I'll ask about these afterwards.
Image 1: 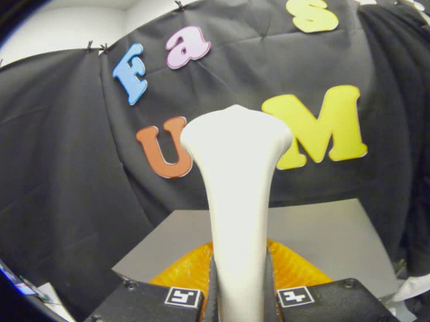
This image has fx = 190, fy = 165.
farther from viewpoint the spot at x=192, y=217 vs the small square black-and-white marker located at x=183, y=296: the spot at x=192, y=217
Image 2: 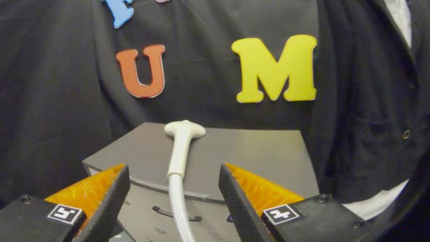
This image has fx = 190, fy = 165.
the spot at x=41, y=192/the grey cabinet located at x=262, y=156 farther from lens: the spot at x=41, y=192
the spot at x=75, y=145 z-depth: 0.804 m
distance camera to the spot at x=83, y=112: 0.828 m
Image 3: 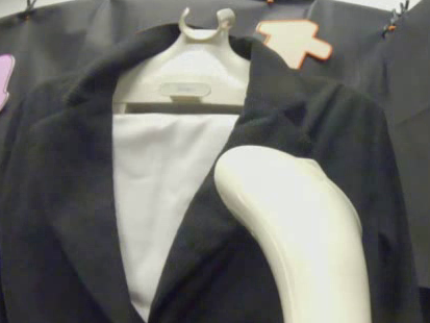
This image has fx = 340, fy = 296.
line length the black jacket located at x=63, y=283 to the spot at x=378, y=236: 0.258 m
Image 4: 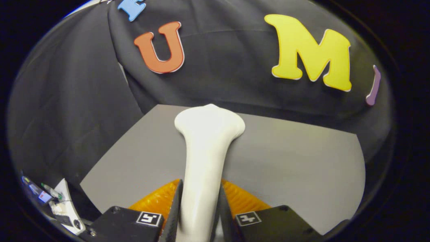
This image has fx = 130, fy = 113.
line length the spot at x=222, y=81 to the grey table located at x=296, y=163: 0.438 m
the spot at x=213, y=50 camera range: 0.415 m
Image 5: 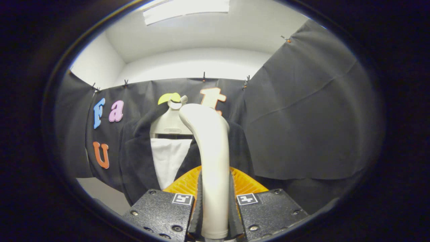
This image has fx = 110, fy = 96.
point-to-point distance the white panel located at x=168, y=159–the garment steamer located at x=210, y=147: 0.172 m
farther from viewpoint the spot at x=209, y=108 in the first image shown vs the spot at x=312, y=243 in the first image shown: the spot at x=209, y=108 in the first image shown
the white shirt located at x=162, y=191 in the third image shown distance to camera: 0.267 m
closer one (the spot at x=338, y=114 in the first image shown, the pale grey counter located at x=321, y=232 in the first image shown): the pale grey counter located at x=321, y=232 in the first image shown
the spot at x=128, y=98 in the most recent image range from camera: 0.670 m
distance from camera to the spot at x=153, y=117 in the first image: 0.773 m
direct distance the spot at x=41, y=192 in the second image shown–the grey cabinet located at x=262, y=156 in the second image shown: 1.092 m
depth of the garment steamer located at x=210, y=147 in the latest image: 0.117 m
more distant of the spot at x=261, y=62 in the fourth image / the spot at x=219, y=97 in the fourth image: the spot at x=219, y=97 in the fourth image
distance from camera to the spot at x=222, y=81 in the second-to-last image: 0.501 m
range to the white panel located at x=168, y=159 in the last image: 0.227 m
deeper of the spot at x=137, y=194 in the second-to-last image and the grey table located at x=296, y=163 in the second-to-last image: the grey table located at x=296, y=163 in the second-to-last image
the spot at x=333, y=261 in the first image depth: 0.208 m
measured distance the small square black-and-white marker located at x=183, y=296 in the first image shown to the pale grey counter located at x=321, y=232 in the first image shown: 0.333 m
